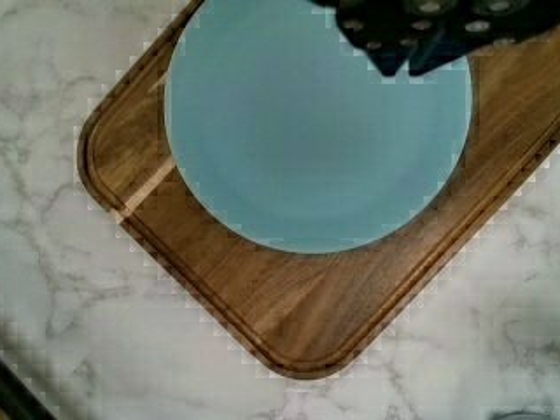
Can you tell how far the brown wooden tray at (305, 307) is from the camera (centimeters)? Around 46.0cm.
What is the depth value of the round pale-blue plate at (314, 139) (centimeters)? Around 45.8cm.
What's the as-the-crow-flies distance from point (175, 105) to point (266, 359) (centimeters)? Around 23.1cm.
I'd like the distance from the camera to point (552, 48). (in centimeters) Around 43.8cm.
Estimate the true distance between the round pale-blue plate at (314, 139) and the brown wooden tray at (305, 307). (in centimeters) Around 14.3cm.
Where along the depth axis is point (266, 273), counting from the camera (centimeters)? Around 46.5cm.
